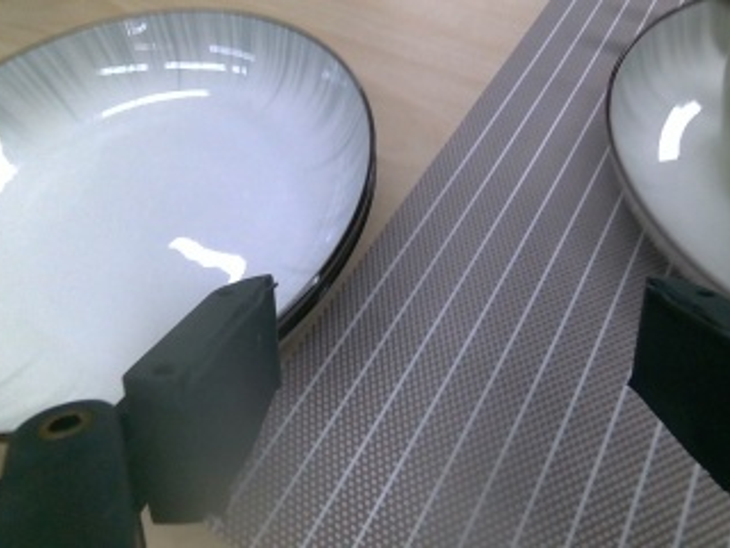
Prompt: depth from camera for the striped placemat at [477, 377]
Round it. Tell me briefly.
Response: Somewhere near 6 in.

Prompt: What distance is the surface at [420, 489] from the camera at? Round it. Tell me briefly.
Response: It's roughly 6 in from the lens.

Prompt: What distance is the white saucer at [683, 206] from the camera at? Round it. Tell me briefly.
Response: Close to 7 in.

